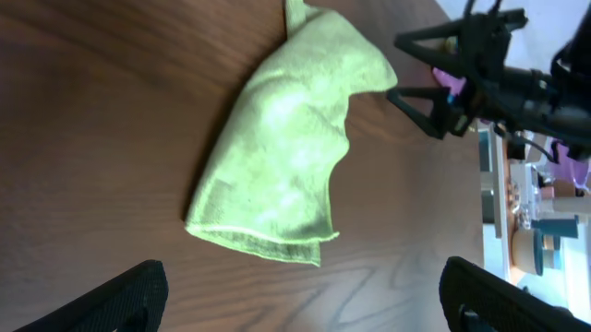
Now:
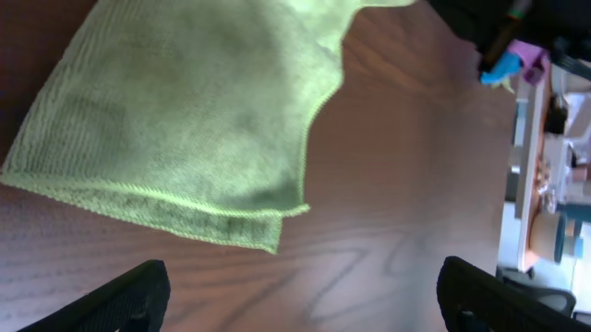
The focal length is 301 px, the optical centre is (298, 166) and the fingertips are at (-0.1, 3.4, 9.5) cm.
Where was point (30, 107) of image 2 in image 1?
[196, 187]
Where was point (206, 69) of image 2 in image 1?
[275, 154]
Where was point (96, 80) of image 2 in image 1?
[227, 170]
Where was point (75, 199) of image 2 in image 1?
[210, 238]
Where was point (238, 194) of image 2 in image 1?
[292, 229]
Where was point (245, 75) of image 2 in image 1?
[294, 153]
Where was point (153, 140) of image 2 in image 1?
[249, 199]
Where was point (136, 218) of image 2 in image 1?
[239, 247]
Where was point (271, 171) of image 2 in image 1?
[311, 212]
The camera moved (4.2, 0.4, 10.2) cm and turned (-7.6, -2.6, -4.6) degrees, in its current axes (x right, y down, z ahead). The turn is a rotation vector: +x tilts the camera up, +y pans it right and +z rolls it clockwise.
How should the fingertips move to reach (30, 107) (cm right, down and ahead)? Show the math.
In image 1: (196, 187)
Lens distortion: small
Corrected for the turn = (196, 187) rotated by (7.6, 2.6, 4.6) degrees = (211, 139)
Disparity in x = 211 - 30 = 181 px
Pixels from centre = 211 - 298 = -87 px
Depth = (focal length * move right - pixels from centre * move ahead) / disparity = (301 * 4.2 - (-87) * 10.2) / 181 = (1264.2 - (-887.4)) / 181 = 2151.6 / 181 = 11.9 cm
Right of the camera = (x - centre x) * depth / focal length = (30 - 298) * 11.9 / 301 = -10.6 cm
Down from the camera = (y - centre y) * depth / focal length = (107 - 166) * 11.9 / 301 = -2.3 cm
Offset = (right, down, depth) - fingertips = (-10.6, -2.3, 11.9) - (-0.1, 3.4, 9.5) = (-10.5, -5.7, 2.4) cm
Would closing now pinch that exact spot? no
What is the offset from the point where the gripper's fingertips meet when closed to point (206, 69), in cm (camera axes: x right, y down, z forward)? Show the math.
In image 1: (275, 154)
Lens distortion: small
Corrected for the turn = (275, 154) rotated by (7.6, 2.6, 4.6) degrees = (291, 112)
Disparity in x = 291 - 206 = 85 px
Pixels from centre = 291 - 298 = -7 px
Depth = (focal length * move right - pixels from centre * move ahead) / disparity = (301 * 4.2 - (-7) * 10.2) / 85 = (1264.2 - (-71.4)) / 85 = 1335.6 / 85 = 15.7 cm
Right of the camera = (x - centre x) * depth / focal length = (206 - 298) * 15.7 / 301 = -4.8 cm
Down from the camera = (y - centre y) * depth / focal length = (69 - 166) * 15.7 / 301 = -5.1 cm
Offset = (right, down, depth) - fingertips = (-4.8, -5.1, 15.7) - (-0.1, 3.4, 9.5) = (-4.7, -8.5, 6.2) cm
Would closing now pinch that exact spot? no
